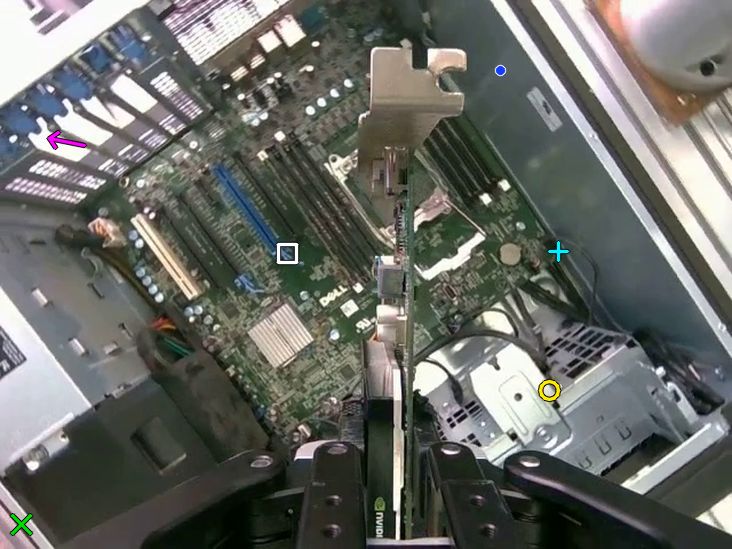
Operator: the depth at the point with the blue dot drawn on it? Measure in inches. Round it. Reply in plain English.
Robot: The distance from the camera to the point with the blue dot drawn on it is 12 in.
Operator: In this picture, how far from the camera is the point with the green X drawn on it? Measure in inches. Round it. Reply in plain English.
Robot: In camera coordinates, the point with the green X drawn on it has a depth of 10 in.
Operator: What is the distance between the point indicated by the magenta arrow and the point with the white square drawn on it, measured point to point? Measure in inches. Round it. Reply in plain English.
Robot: Straight-line distance, the point indicated by the magenta arrow to the point with the white square drawn on it: 7 in.
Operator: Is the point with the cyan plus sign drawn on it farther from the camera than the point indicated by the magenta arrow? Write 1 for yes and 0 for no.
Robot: 1
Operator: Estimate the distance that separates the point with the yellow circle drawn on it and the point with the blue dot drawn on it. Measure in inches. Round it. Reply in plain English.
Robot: The point with the blue dot drawn on it lies at a distance from the point with the yellow circle drawn on it of about 9 in.
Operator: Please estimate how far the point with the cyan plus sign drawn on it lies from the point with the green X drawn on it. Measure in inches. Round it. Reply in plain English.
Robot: The 3D distance between the point with the cyan plus sign drawn on it and the point with the green X drawn on it comes to 17 in.
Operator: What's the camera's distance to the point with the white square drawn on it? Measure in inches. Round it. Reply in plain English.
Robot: From the look of it, the point with the white square drawn on it is 16 in from the camera.
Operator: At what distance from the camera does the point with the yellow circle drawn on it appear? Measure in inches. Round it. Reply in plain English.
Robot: Measured from the camera, the point with the yellow circle drawn on it is 13 in away.
